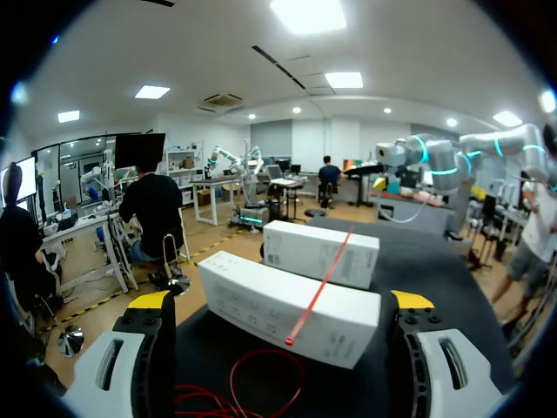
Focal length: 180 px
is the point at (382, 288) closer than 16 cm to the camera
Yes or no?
No

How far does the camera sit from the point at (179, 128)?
400.9 cm

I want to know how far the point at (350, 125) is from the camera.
465.4 cm

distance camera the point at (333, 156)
512.8 cm

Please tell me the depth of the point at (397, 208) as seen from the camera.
159.8 cm

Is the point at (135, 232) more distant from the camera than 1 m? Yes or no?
Yes

